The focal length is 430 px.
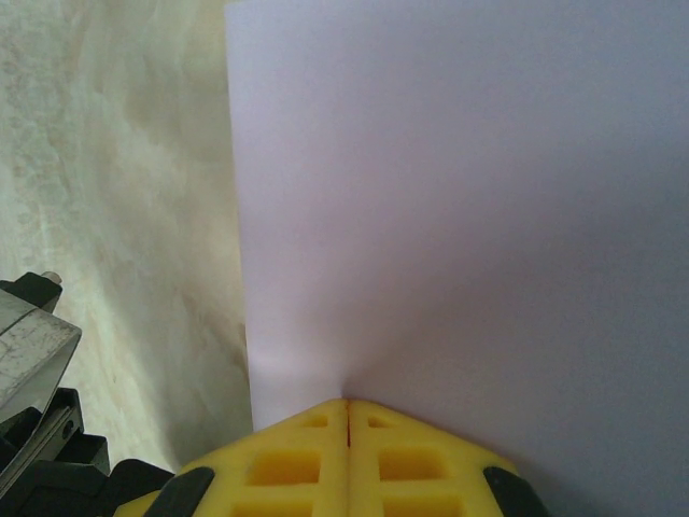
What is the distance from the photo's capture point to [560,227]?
6.1cm

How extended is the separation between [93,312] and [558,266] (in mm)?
247

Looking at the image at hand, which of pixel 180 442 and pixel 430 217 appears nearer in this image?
pixel 430 217

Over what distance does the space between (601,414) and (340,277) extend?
0.05 meters

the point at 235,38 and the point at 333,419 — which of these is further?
the point at 235,38

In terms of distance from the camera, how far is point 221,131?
0.12 meters

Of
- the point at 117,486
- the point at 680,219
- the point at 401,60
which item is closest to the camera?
the point at 680,219

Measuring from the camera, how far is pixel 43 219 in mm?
291

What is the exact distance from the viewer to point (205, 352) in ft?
0.47

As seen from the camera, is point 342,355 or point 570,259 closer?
point 570,259

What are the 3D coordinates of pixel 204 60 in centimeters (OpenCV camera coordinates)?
(-4.0, -5.8, 12.1)

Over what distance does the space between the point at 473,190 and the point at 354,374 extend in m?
0.05

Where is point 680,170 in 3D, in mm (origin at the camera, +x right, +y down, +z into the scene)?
(41, -11, 51)

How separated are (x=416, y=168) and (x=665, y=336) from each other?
0.04m

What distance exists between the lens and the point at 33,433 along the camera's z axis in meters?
0.13

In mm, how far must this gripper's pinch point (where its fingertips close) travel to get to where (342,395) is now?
6

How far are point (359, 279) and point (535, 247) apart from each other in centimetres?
3.6

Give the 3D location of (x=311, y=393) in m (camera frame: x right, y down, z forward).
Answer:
(-0.008, 0.032, 0.103)

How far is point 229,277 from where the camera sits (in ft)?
0.41

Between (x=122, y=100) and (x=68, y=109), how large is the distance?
0.08 m

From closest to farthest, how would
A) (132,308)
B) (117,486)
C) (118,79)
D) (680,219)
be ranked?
(680,219) < (117,486) < (118,79) < (132,308)

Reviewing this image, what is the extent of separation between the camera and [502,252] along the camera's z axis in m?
0.07

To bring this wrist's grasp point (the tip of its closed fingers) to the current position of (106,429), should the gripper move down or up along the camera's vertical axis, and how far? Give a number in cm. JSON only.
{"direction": "down", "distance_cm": 6.4}

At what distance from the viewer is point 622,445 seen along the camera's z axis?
0.198ft

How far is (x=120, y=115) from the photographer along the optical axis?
0.558ft

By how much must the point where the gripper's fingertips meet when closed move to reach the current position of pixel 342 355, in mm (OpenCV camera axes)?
(-1, -15, 1)

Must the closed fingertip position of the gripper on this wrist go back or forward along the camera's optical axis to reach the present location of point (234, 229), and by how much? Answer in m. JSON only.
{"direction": "forward", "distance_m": 0.028}
